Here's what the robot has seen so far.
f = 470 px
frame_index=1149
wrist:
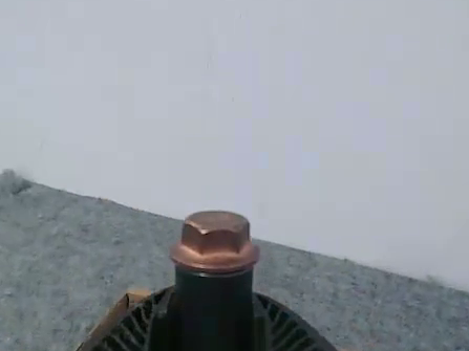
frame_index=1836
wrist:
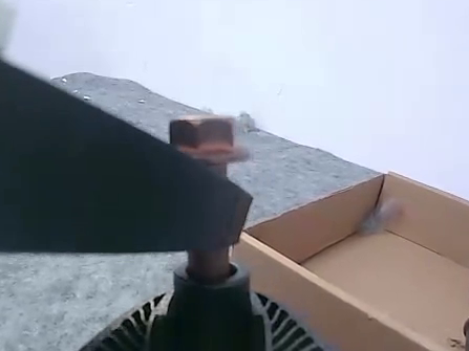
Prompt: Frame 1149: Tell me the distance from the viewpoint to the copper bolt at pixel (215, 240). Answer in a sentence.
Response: The camera sees the copper bolt at pixel (215, 240) at a depth of 106 mm.

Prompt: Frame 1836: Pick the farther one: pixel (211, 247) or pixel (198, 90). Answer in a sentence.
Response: Between pixel (198, 90) and pixel (211, 247), the one that lies farther from the camera is pixel (198, 90).

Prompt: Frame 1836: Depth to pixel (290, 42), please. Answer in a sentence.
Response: The estimated depth of pixel (290, 42) from the camera is 493 mm.

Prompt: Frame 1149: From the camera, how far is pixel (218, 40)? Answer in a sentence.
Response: Relative to the camera, pixel (218, 40) sits at a depth of 339 mm.

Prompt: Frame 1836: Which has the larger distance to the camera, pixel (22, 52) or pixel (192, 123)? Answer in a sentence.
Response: From the camera's viewpoint, the farther of pixel (22, 52) and pixel (192, 123) is pixel (22, 52).

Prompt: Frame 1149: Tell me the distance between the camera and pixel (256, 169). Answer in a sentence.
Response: The camera depth at pixel (256, 169) is 374 mm.

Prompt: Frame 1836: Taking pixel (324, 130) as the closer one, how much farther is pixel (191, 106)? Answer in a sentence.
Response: Taking pixel (324, 130) as the reference, pixel (191, 106) is farther away by 121 mm.

